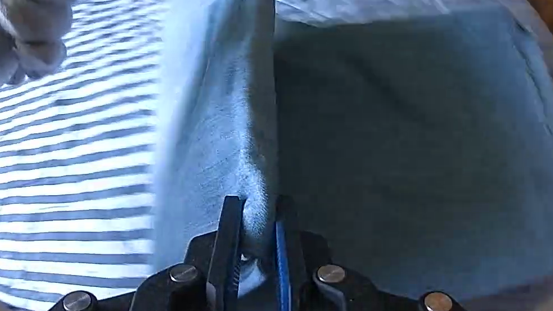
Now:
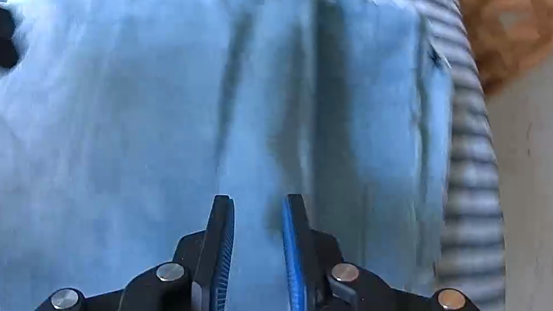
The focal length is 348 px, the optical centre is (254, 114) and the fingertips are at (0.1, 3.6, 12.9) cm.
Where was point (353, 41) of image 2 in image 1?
[467, 47]
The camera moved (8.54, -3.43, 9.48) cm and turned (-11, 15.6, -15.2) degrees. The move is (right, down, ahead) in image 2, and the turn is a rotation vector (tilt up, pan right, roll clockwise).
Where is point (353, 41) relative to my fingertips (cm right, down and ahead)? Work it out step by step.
In image 1: (467, 47)
Lens distortion: too large to triangulate
Depth by eye ≈ 19.5 cm
Right of the camera ≈ 5.8 cm
Down from the camera ≈ -4.3 cm
Offset = (right, down, depth) - fingertips = (5.8, -4.3, 19.5) - (0.1, 3.6, 12.9) = (5.7, -7.9, 6.6) cm
Between the fingers? no
